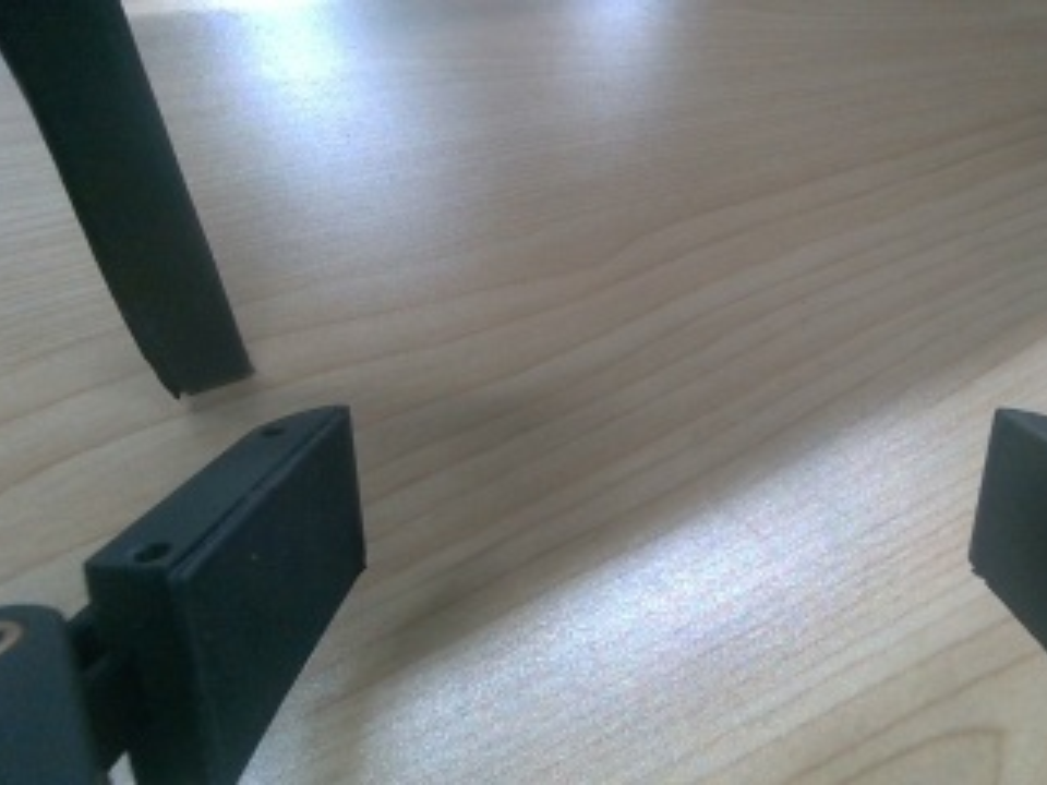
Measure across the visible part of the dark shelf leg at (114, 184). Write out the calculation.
True size ≈ 1.4 cm
Edges: (74, 205), (174, 156)
Size in pixels = √((174 - 74)² + (205 - 156)²) = 111 px
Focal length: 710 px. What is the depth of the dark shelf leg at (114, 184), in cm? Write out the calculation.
Depth = focal length × true size / size in pixels = 710 × 1.4 / 111 = 9.0 cm
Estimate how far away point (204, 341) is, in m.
0.123
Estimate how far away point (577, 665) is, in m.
0.112
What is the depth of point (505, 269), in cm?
16.7
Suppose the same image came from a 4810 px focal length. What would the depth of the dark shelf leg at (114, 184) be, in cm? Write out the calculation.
Depth = focal length × true size / size in pixels = 4810 × 1.4 / 111 = 60.7 cm
